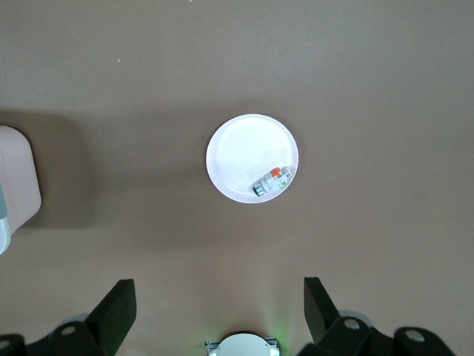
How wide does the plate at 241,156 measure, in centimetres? 18.7 cm
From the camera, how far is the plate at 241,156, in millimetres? I'd say 585 mm.
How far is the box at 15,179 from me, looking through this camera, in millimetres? Estimated at 509 mm.
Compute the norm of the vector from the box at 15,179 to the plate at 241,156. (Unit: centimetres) Somewhere around 41.5 cm.
